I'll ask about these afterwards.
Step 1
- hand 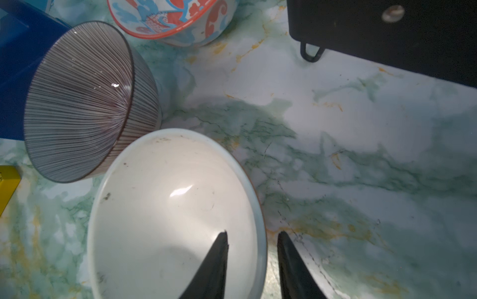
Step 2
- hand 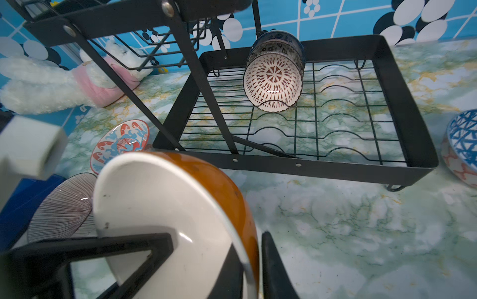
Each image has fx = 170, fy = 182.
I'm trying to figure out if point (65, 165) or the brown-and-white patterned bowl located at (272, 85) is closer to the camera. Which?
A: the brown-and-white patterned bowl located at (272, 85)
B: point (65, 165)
A: the brown-and-white patterned bowl located at (272, 85)
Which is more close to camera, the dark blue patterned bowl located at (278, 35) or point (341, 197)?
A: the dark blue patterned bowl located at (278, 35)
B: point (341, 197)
B: point (341, 197)
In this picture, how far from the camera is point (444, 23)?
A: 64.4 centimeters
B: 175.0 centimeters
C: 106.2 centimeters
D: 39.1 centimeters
D: 39.1 centimeters
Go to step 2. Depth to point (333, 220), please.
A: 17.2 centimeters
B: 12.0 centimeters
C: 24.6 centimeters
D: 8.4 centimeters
C: 24.6 centimeters
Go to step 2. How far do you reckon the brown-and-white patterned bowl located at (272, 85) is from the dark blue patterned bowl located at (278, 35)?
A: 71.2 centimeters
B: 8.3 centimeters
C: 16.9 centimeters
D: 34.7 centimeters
B: 8.3 centimeters
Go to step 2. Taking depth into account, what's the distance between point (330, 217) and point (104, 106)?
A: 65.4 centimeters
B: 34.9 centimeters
A: 65.4 centimeters
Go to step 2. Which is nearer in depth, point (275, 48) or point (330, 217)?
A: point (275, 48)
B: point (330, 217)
B: point (330, 217)
